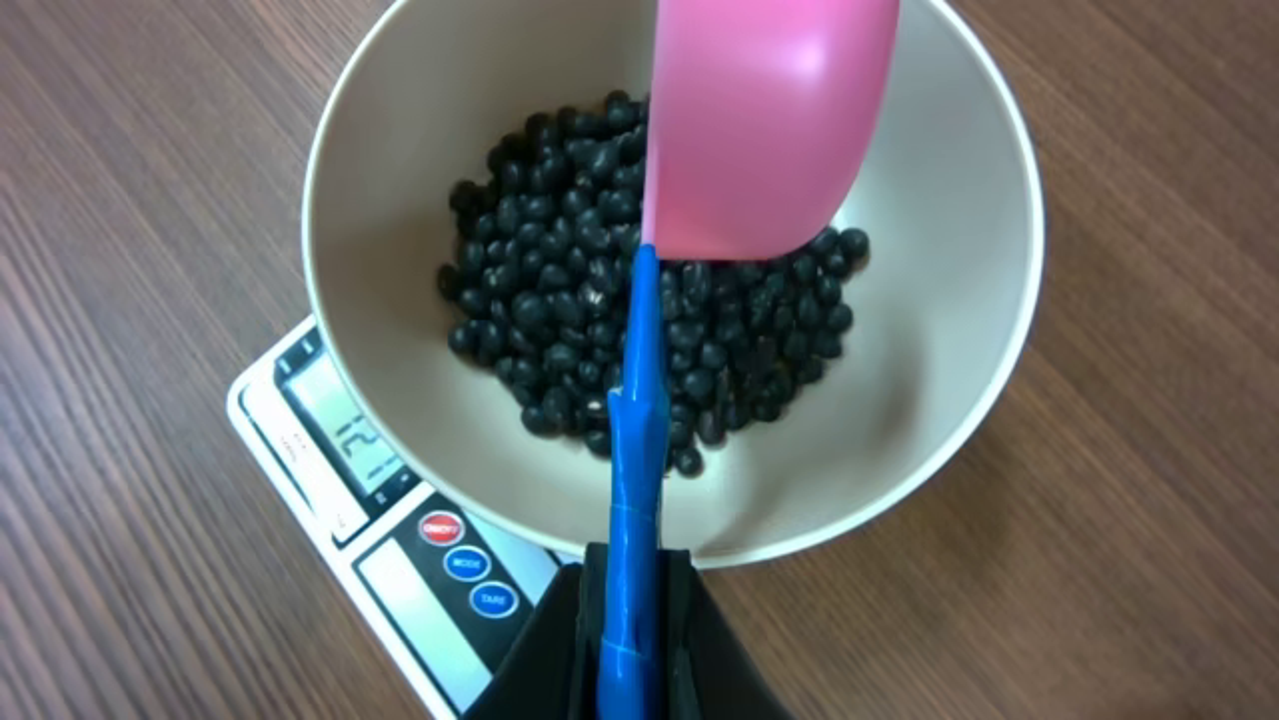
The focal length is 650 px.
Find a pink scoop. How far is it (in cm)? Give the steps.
Location: (770, 69)
Opposite edges: (650, 130), (872, 130)
Apparent span = 872 − 650 = 222 px
Real span ≈ 3.7 cm
Distance = focal length × real span ÷ apparent span = 650 × 3.7 ÷ 222 = 10.8 cm
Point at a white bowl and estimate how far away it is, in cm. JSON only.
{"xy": [460, 67], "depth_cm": 18.0}
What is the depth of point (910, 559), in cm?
22.4
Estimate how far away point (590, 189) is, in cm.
19.3
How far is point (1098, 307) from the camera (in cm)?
24.4
